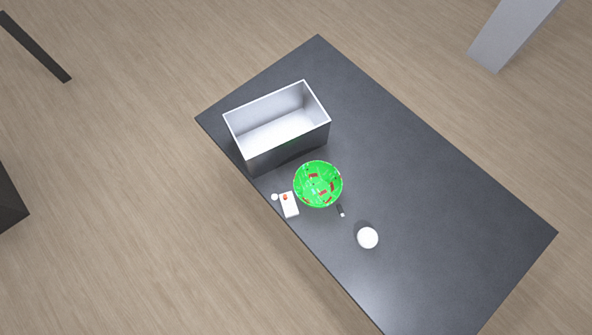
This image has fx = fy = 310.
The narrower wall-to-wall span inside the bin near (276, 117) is 188 millimeters.
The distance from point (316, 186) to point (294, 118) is 304 millimeters.
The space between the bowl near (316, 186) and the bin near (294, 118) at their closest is 68 millimeters.
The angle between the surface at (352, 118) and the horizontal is 0°.
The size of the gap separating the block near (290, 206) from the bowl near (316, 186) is 21 millimeters.
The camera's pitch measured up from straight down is 23°.
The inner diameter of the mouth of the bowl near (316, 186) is 163 millimeters.
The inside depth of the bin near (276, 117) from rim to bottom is 172 millimeters.
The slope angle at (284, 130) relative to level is 0°.
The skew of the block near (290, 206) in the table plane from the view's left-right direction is 72°.
